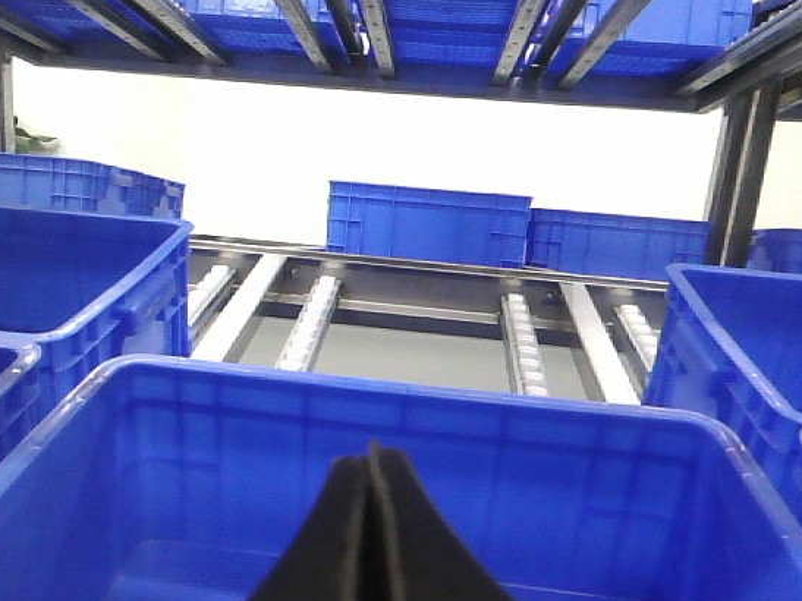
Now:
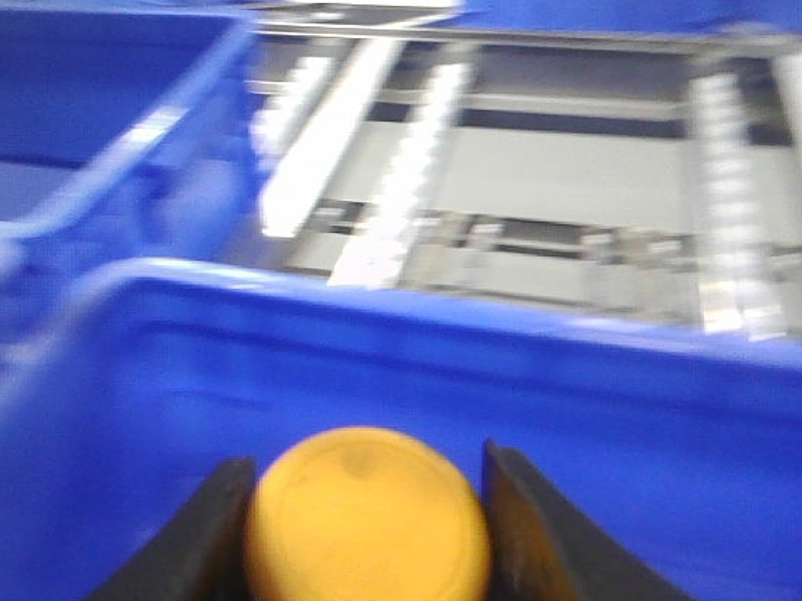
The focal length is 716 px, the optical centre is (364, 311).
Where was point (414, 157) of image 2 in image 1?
[303, 336]
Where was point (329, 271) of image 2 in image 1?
hidden
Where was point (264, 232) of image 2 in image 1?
hidden
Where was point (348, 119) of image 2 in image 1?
[248, 311]
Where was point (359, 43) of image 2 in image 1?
[254, 257]
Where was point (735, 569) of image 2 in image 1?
[534, 575]
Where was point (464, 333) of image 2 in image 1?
[354, 395]
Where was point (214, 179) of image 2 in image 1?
[156, 333]
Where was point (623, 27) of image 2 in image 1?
[453, 262]
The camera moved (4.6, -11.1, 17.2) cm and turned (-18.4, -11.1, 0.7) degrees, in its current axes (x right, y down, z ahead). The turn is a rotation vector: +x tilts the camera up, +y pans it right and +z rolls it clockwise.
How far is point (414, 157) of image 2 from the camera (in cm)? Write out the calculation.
In image 1: (303, 336)
Lens distortion: small
Corrected for the turn = (303, 336) rotated by (18.4, 11.1, -0.7) degrees = (443, 99)
Parallax in y = 99 - 157 = -58 px
Pixels from centre = 99 - 311 = -212 px
Depth = (focal length * move down - pixels from centre * move ahead) / parallax = (716 * (-11.1) - (-212) * 17.2) / (-58) = (-7947.6 - (-3646.4)) / (-58) = -4301.2 / (-58) = 74.2 cm
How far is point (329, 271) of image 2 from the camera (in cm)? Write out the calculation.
In image 1: hidden, so can't triangulate
Estimated depth ≈ 60.0 cm
